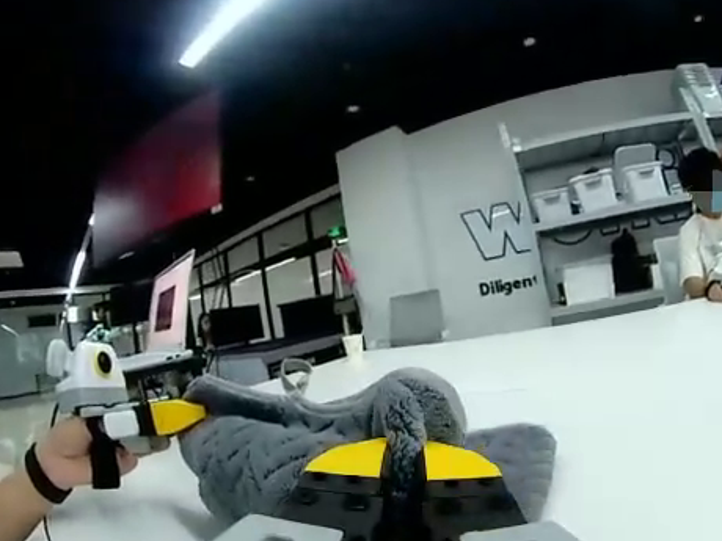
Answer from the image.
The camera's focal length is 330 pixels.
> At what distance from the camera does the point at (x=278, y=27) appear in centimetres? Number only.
173.6
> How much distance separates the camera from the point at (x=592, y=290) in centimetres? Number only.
183.8
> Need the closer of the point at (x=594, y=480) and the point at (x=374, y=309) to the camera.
point at (x=594, y=480)
